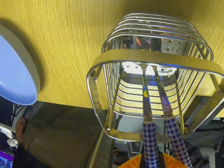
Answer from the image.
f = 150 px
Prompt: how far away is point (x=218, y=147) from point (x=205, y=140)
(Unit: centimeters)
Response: 17.1 cm

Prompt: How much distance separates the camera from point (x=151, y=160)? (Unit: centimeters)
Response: 10.5 cm

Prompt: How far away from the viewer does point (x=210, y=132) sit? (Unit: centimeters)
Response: 83.3 cm

